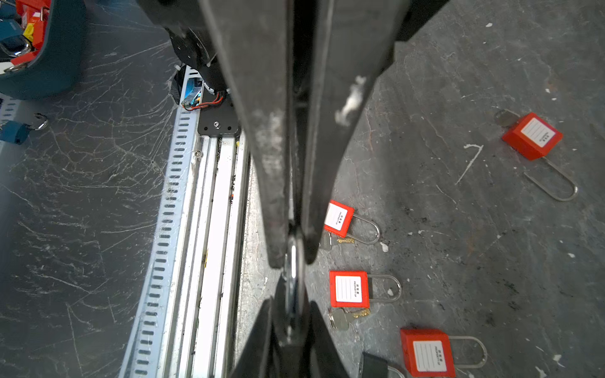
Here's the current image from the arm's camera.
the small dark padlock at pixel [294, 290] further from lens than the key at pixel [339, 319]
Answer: No
